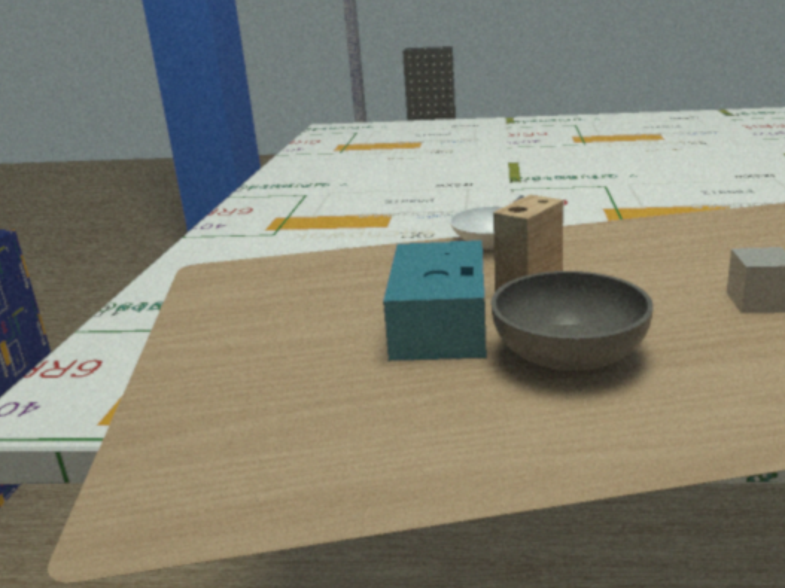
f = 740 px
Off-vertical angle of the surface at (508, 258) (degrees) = 0
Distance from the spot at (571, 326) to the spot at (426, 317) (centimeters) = 11.9
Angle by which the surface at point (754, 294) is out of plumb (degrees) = 0
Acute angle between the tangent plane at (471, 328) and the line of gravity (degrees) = 0
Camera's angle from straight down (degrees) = 66
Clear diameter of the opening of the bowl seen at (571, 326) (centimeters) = 10.9
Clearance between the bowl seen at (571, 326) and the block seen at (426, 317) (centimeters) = 0.4
